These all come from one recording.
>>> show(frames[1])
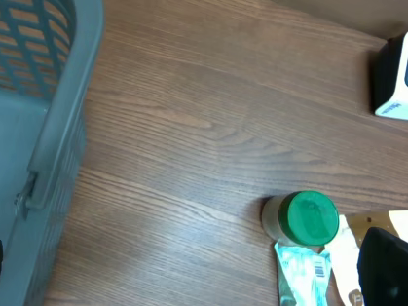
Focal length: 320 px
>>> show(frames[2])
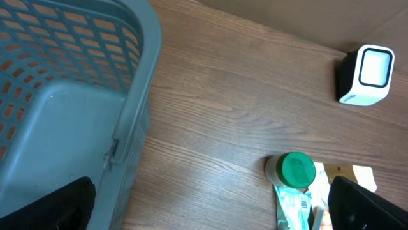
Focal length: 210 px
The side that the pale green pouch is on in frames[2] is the right.
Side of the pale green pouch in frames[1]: right.
